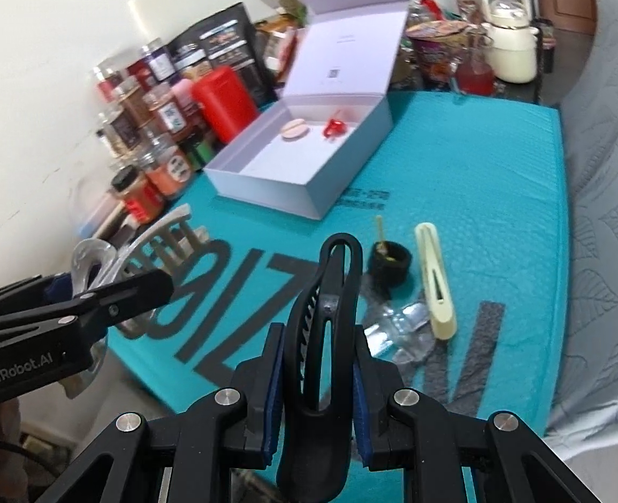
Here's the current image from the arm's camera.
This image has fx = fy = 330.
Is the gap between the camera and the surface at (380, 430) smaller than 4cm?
no

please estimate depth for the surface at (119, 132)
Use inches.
That's 21.1in.

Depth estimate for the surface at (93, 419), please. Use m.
Close to 0.690m.

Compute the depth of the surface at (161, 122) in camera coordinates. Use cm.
56.8cm, roughly.

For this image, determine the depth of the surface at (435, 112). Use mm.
It's roughly 468mm from the lens.

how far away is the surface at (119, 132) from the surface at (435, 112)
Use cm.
About 57.7cm.

